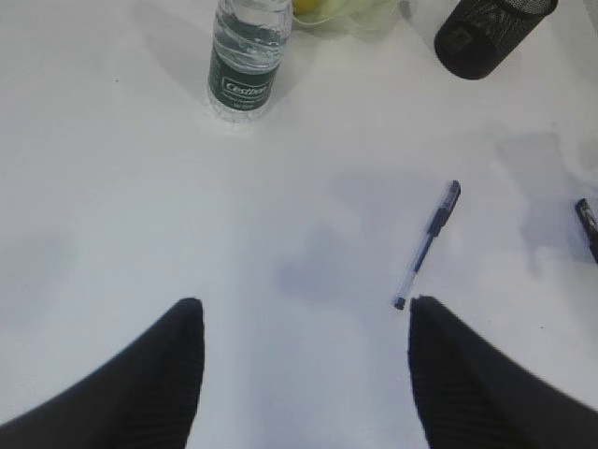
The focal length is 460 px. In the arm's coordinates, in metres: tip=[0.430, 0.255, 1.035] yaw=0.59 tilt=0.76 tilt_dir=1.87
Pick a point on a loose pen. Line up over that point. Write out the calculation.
Loose pen: pixel (429, 243)
Spot straight below the gripper: (213, 363)
Gap right in the picture ≈ 0.196 m
Gap up in the picture ≈ 0.112 m
Picture right, in the arm's axes = (cos(yaw), sin(yaw)) = (cos(0.59), sin(0.59)) = (0.831, 0.556)
Picture up, in the arm's axes = (-sin(yaw), cos(yaw)) = (-0.556, 0.831)
Move = gap right · picture right + gap up · picture up = 0.196 · (0.831, 0.556) + 0.112 · (-0.556, 0.831) = (0.101, 0.202) m
New position = tip + move = (0.430, 0.255) + (0.101, 0.202) = (0.531, 0.457) m
Distance to move = √(0.101² + 0.202²) = 0.226 m
Lined up already (within 0.02 m)? 0.226 ≥ 0.02, so no
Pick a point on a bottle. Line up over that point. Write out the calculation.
Bottle: pixel (245, 56)
Spot straight below the gripper: (213, 363)
Gap right in the picture ≈ 0.000 m
Gap up in the picture ≈ 0.219 m
Picture right, in the arm's axes = (cos(yaw), sin(yaw)) = (cos(0.59), sin(0.59)) = (0.831, 0.556)
Picture up, in the arm's axes = (-sin(yaw), cos(yaw)) = (-0.556, 0.831)
Move = gap right · picture right + gap up · picture up = 0.000 · (0.831, 0.556) + 0.219 · (-0.556, 0.831) = (-0.122, 0.182) m
New position = tip + move = (0.430, 0.255) + (-0.122, 0.182) = (0.308, 0.437) m
Distance to move = √((-0.122)² + 0.182²) = 0.219 m
Lined up already (within 0.02 m)? 0.219 ≥ 0.02, so no
